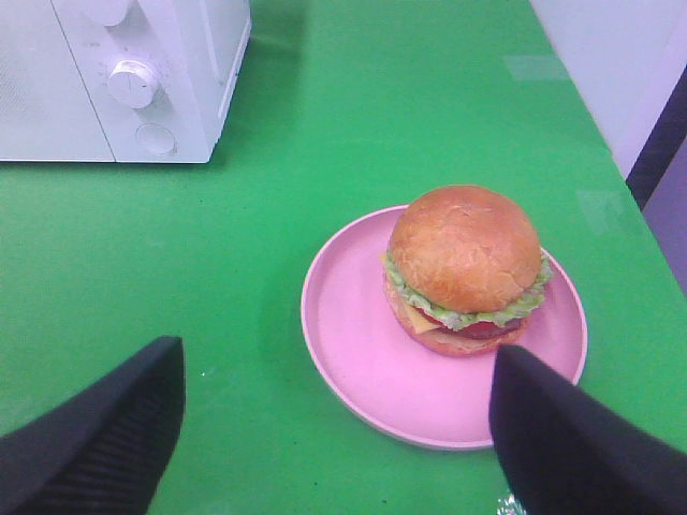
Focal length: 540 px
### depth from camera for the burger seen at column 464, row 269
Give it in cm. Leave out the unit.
32.2

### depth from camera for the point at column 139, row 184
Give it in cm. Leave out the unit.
52.5

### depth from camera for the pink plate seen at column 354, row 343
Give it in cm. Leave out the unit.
38.8

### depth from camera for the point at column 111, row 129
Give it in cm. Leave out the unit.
49.8

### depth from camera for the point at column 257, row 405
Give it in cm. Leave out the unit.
36.9

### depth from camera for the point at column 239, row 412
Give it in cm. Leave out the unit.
36.5

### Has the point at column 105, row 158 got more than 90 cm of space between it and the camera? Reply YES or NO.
NO

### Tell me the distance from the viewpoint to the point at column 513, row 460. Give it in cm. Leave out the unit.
11.3

